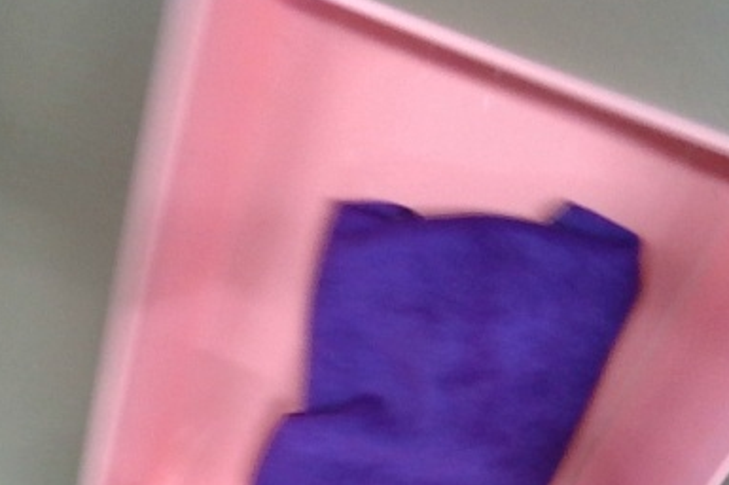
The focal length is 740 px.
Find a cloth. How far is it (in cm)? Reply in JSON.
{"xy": [466, 328], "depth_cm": 35.3}
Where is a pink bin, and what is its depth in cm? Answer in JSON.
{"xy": [305, 95], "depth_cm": 33.6}
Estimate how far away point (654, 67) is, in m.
0.312
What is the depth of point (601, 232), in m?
0.337
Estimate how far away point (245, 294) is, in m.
0.386
